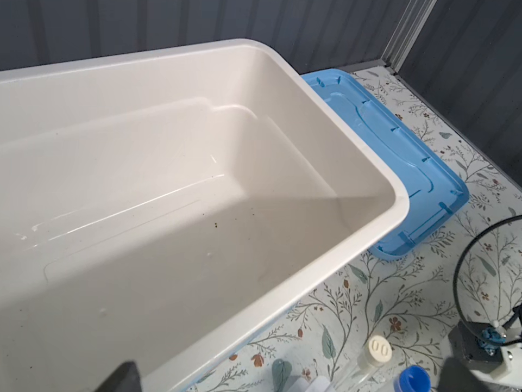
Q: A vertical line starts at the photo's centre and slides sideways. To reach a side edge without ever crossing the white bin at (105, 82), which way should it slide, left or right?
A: right
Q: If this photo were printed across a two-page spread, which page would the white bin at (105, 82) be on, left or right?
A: left
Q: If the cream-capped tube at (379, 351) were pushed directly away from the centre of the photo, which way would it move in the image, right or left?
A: right
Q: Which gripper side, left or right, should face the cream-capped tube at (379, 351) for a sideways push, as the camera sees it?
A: right
